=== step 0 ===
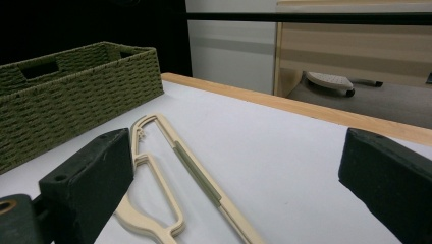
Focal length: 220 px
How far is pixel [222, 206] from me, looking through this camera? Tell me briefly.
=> Pixel [222, 206] sits 28.2 centimeters from the camera.
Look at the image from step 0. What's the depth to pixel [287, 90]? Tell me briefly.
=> The z-distance from the camera to pixel [287, 90] is 179.9 centimeters.
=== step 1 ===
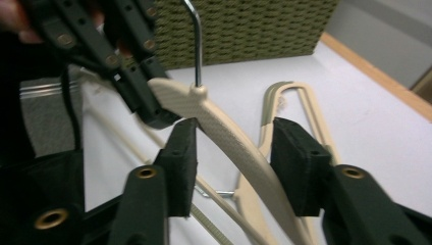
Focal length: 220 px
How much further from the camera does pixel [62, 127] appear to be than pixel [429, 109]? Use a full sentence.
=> Subtracting the depth of pixel [429, 109] from that of pixel [62, 127] gives 59.5 centimeters.
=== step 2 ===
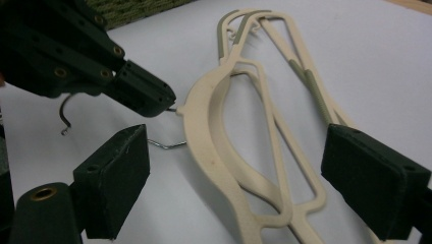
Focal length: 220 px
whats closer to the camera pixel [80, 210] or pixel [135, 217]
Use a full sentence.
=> Looking at pixel [80, 210] and pixel [135, 217], the camera sits closer to pixel [80, 210].
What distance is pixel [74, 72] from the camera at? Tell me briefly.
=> Looking through the camera, pixel [74, 72] is about 11.5 centimeters away.
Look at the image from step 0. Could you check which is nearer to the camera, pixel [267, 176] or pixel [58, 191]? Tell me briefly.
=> Depth-wise, of pixel [267, 176] and pixel [58, 191], the nearer is pixel [58, 191].
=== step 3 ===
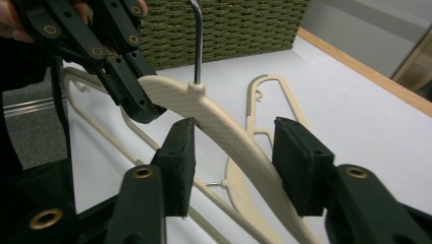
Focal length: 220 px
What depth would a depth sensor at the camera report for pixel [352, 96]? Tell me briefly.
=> The distance between the lens and pixel [352, 96] is 37.4 centimeters.
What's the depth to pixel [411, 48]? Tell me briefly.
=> The camera sees pixel [411, 48] at a depth of 115.7 centimeters.
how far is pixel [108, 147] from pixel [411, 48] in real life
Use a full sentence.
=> The actual distance between pixel [411, 48] and pixel [108, 147] is close to 152.0 centimeters.
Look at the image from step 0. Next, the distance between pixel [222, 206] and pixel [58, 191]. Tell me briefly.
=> Going straight from pixel [222, 206] to pixel [58, 191] covers 24.7 centimeters.
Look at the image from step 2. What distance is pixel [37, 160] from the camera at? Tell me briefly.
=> Pixel [37, 160] is at a depth of 18.1 centimeters.
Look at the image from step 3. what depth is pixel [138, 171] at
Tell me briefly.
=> Pixel [138, 171] lies at roughly 7.0 centimeters from the camera.
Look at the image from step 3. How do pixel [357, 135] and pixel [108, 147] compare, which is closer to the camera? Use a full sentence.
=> Comparing pixel [357, 135] with pixel [108, 147], the nearer to the camera is pixel [108, 147].
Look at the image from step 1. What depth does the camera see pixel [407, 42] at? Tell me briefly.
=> Judging by eye, pixel [407, 42] is 118.6 centimeters from the camera.
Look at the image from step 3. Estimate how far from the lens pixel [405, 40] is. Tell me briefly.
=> Pixel [405, 40] has a depth from the camera of 116.2 centimeters.
